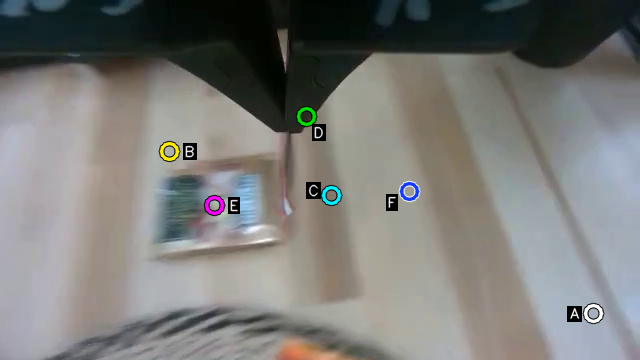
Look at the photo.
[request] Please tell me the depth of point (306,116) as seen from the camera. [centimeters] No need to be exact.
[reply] 9 centimeters
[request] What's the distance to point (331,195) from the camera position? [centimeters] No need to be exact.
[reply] 20 centimeters
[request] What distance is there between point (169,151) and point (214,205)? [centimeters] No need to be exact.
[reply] 5 centimeters
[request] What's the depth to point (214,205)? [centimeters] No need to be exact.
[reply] 20 centimeters
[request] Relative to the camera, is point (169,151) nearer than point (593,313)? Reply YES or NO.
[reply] NO
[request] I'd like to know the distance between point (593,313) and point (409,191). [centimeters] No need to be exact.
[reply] 11 centimeters
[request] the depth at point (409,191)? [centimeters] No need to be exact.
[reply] 20 centimeters
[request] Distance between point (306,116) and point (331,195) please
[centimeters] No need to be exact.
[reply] 11 centimeters
